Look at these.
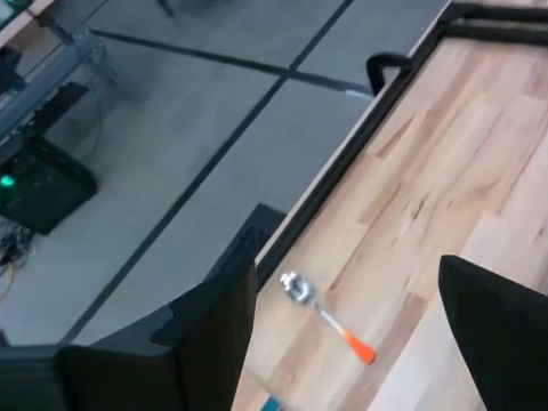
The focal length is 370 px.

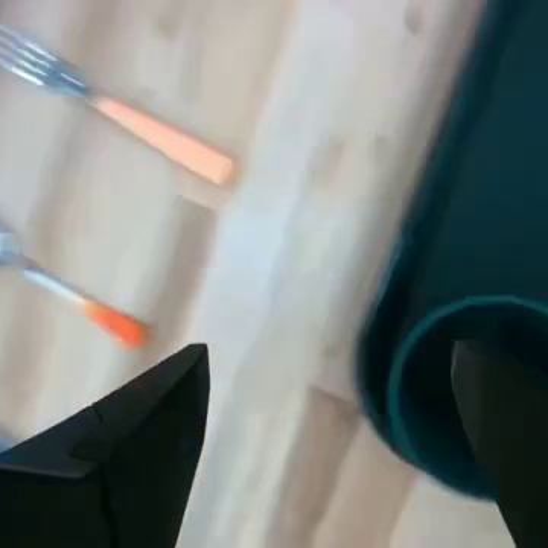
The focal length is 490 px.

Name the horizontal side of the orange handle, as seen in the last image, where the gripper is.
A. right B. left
A.
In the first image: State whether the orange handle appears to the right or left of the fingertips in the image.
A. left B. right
B.
